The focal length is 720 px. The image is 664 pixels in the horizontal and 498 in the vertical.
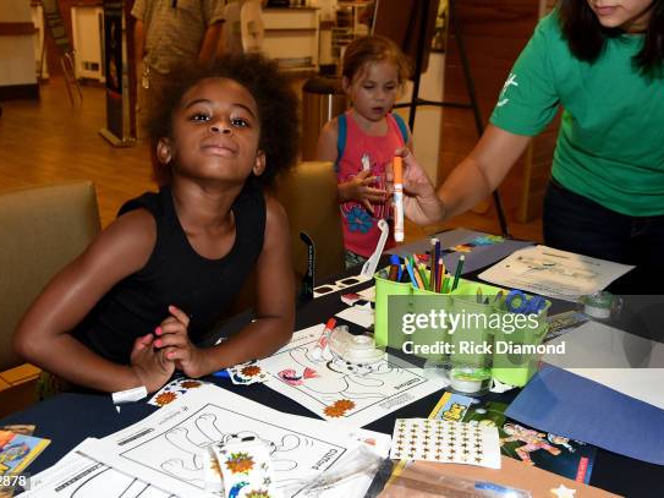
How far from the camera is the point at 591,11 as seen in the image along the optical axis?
146cm

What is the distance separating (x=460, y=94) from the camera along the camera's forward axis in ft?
14.5

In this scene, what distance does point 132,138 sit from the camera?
6.25m

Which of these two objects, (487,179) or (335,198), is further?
(335,198)

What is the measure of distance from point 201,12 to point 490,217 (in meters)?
2.14

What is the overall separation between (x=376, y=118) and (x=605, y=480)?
1.72m

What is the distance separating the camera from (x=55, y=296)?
109 centimetres

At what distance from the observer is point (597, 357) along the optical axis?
116 centimetres

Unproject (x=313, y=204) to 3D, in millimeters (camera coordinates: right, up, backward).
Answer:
(-50, 120, -1959)

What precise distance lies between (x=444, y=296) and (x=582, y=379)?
24 centimetres

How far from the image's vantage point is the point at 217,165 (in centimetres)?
120

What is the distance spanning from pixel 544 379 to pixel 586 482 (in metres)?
0.25

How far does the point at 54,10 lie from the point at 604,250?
22.8ft

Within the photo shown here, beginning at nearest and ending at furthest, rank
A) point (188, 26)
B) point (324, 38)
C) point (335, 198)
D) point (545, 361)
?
1. point (545, 361)
2. point (335, 198)
3. point (188, 26)
4. point (324, 38)

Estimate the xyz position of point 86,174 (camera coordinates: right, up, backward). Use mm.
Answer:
(-1779, 540, -5163)

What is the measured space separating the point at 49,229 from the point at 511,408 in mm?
1009

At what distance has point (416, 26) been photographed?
355 cm

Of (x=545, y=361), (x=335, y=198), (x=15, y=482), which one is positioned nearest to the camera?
(x=15, y=482)

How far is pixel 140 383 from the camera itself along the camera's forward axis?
103 cm

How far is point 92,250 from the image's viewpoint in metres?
1.14

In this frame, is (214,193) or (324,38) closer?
(214,193)

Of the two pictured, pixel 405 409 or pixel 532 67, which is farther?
pixel 532 67

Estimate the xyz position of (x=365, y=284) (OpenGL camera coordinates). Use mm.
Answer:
(68, -73, -1487)
